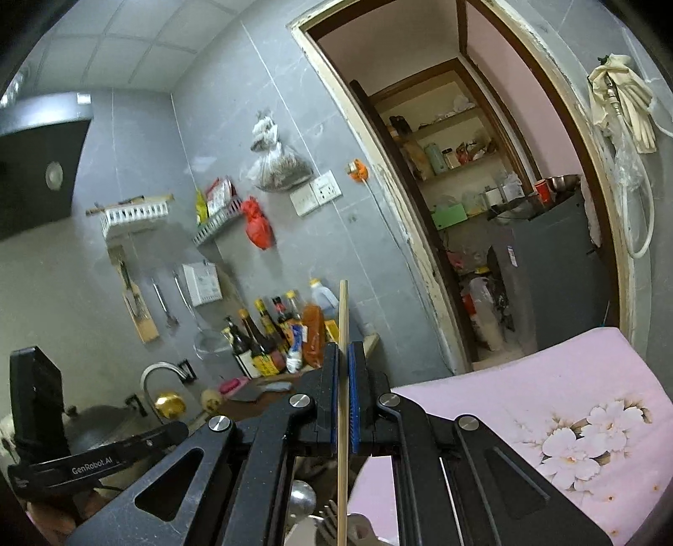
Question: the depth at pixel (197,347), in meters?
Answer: Estimated at 0.819 meters.

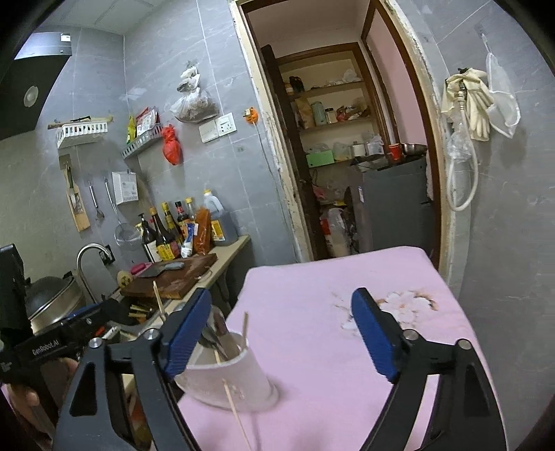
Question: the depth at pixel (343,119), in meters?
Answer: Estimated at 1.775 meters.

